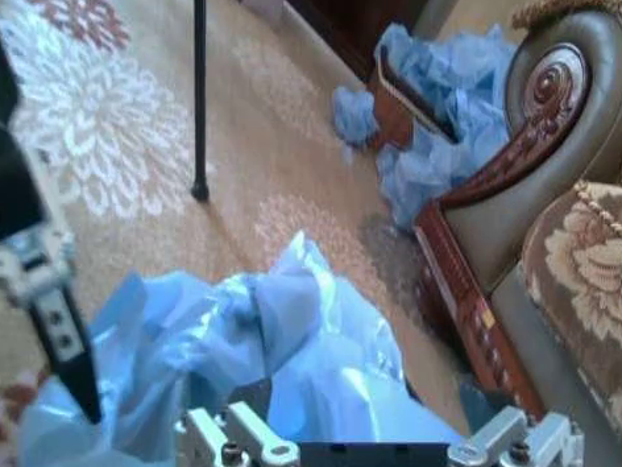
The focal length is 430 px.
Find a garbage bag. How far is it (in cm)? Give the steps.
Pixel: (355, 123)
Edges: (332, 116), (373, 116)
Apparent size = 373 - 332 = 41 px
True size: about 13.8 cm
Depth = focal length * true size / apparent size = 430 * 13.8 / 41 = 144.7 cm
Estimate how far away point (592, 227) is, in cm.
66.1
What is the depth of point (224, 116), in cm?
102.0
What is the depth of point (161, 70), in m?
0.957
